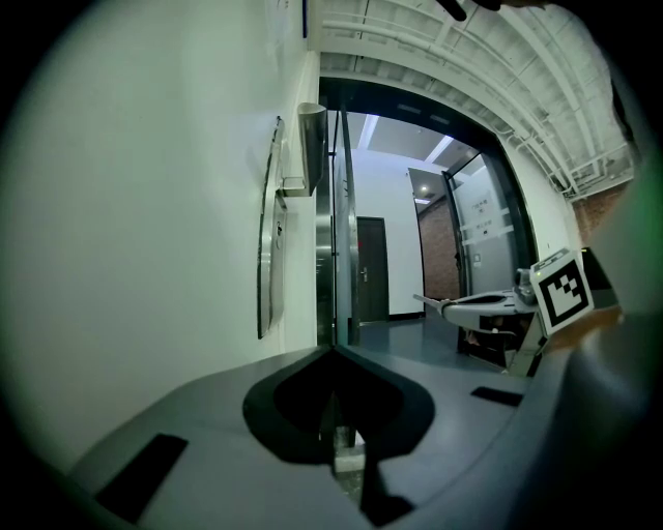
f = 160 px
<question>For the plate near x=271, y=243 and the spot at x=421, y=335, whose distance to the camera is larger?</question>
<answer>The spot at x=421, y=335, it's more distant.</answer>
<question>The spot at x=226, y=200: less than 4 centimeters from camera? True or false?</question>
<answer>False</answer>
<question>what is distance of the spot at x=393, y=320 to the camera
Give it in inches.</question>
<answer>Approximately 120.6 inches.</answer>
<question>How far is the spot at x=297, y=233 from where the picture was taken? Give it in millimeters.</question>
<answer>Around 274 millimeters.</answer>
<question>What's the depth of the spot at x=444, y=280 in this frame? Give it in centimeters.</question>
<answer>Depth: 325.3 centimeters.</answer>
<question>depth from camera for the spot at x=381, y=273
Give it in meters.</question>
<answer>Roughly 3.169 meters from the viewpoint.</answer>
